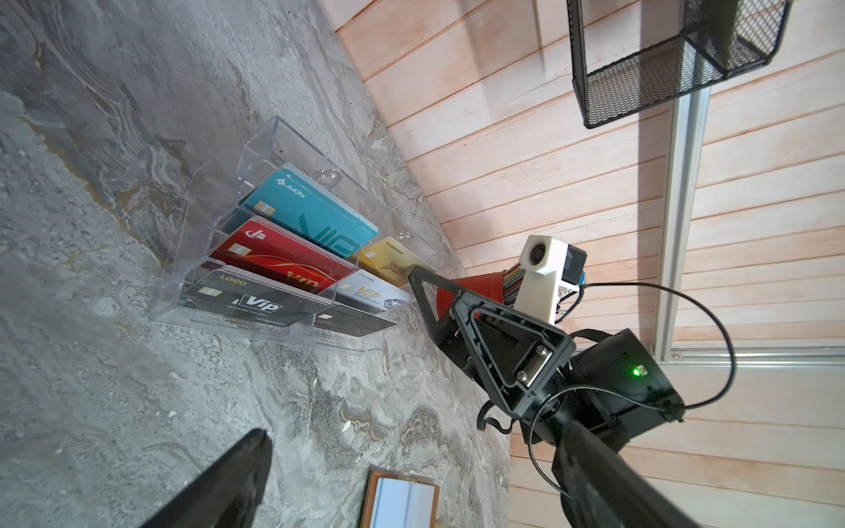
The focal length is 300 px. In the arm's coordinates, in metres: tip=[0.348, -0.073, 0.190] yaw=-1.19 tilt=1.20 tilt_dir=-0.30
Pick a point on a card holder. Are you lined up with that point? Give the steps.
Card holder: at (399, 500)
Going straight down, the gripper lands at: (163, 418)
Error right in the image ≈ 0.247 m
Error up in the image ≈ -0.101 m
Image right, in the arm's axes = (cos(yaw), sin(yaw)) = (cos(-1.19), sin(-1.19)) = (0.372, -0.928)
Image up, in the arm's axes = (-sin(yaw), cos(yaw)) = (0.928, 0.372)
Move = error right × image right + error up × image up = 0.247 × (0.372, -0.928) + (-0.101) × (0.928, 0.372) = (-0.002, -0.267) m
Goal = tip + move = (0.348, -0.073) + (-0.002, -0.267) = (0.346, -0.340) m
Length of the move = √((-0.002)² + (-0.267)²) = 0.267 m
Lined up (within 0.02 m)? 0.267 ≥ 0.02, so no
